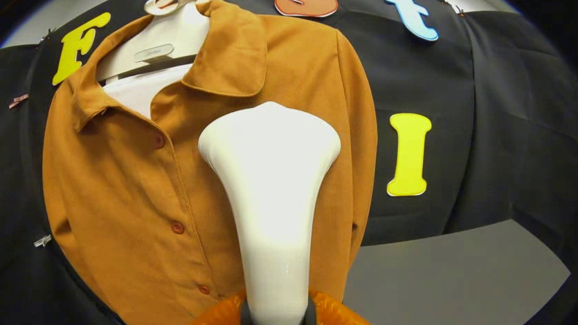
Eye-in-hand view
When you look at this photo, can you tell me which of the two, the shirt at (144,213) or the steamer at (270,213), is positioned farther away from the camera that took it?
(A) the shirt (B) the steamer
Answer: (A)
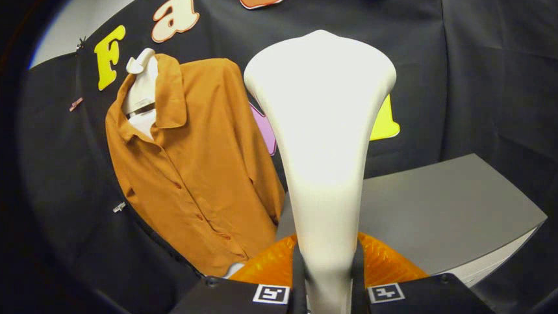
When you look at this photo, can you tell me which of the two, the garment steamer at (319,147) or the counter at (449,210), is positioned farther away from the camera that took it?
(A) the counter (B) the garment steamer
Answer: (A)
